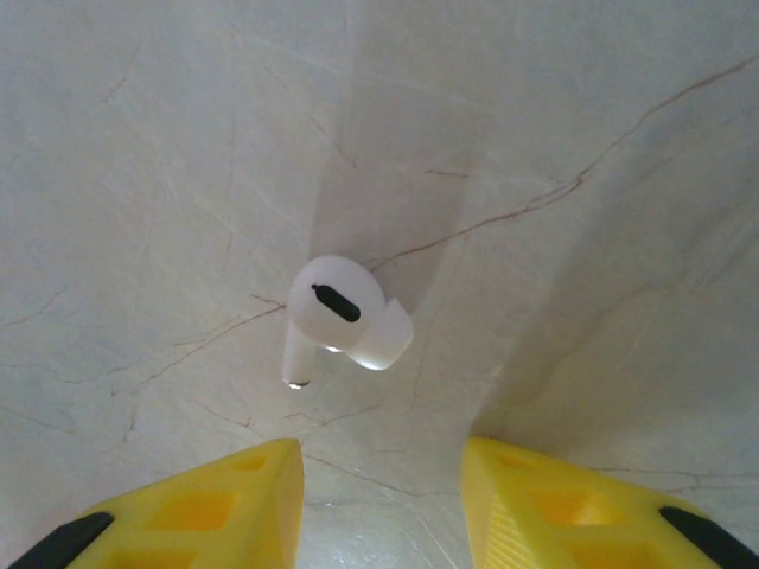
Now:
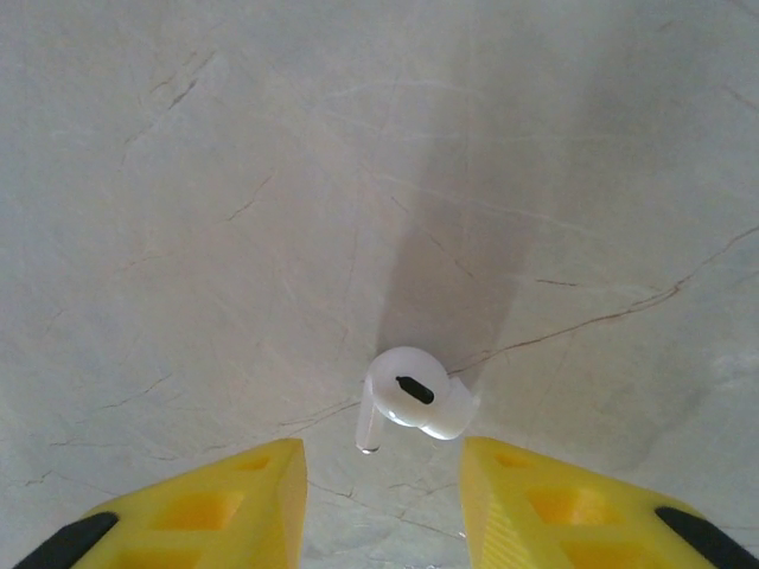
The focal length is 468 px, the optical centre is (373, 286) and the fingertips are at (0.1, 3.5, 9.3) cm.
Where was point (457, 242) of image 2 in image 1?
[339, 123]
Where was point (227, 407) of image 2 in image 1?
[123, 324]
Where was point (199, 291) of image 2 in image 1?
[84, 188]
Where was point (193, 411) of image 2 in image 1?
[92, 329]
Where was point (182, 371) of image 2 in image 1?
[77, 283]
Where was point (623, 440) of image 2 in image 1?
[520, 368]
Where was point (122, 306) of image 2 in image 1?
[12, 208]
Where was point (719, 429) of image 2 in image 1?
[622, 355]
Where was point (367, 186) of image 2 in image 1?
[241, 54]
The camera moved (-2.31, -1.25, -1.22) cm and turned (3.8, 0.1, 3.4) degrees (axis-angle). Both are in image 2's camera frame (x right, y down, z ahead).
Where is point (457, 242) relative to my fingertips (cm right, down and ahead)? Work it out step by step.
Match in image 1: (339, 123)
Lens distortion: small
With the camera's turn undone = (339, 123) rotated by (-3.8, -0.1, -3.4) degrees = (330, 159)
Shift in x = 330 − 457 = -127 px
Pixels from centre = 330 − 373 = -43 px
Depth = (focal length × move right − pixels from centre × move ahead) / shift = (468 × (-2.31) − (-43) × (-1.22)) / (-127) = (-1081.08 − 52.46) / (-127) = -1133.54 / (-127) = 8.9 cm
Right of the camera = (x − centre x) × depth / focal length = (457 − 373) × 8.9 / 468 = 1.6 cm
Down from the camera = (y − centre y) × depth / focal length = (242 − 286) × 8.9 / 468 = -0.8 cm
Offset = (right, down, depth) − fingertips = (1.6, -0.8, 8.9) − (0.1, 3.5, 9.3) = (1.5, -4.3, -0.4) cm
Would closing now pinch that exact spot? no
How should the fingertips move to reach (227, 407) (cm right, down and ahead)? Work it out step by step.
Match in image 1: (123, 324)
Lens distortion: small
With the camera's turn undone = (123, 324) rotated by (-3.8, -0.1, -3.4) degrees = (123, 370)
Shift in x = 123 − 227 = -104 px
Pixels from centre = 123 − 373 = -250 px
Depth = (focal length × move right − pixels from centre × move ahead) / shift = (468 × (-2.31) − (-250) × (-1.22)) / (-104) = (-1081.08 − 305) / (-104) = -1386.08 / (-104) = 13.3 cm
Right of the camera = (x − centre x) × depth / focal length = (227 − 373) × 13.3 / 468 = -4.1 cm
Down from the camera = (y − centre y) × depth / focal length = (407 − 286) × 13.3 / 468 = 3.4 cm
Offset = (right, down, depth) − fingertips = (-4.1, 3.4, 13.3) − (0.1, 3.5, 9.3) = (-4.2, -0.1, 4.0) cm
Would closing now pinch that exact spot? no
